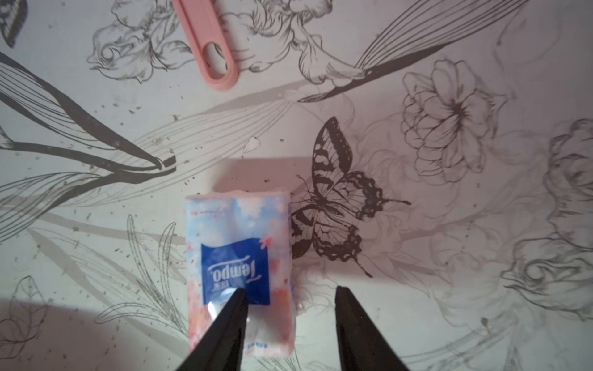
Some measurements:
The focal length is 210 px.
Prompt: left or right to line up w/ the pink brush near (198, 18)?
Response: Left.

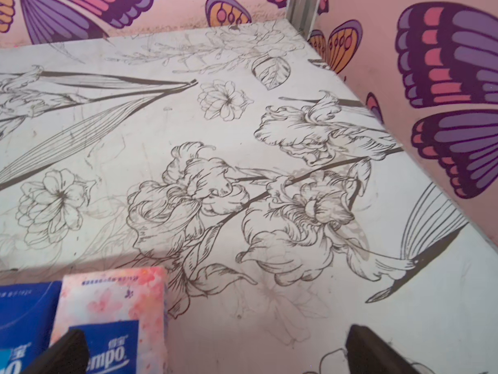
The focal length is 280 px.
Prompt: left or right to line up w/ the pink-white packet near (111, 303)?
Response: Left.

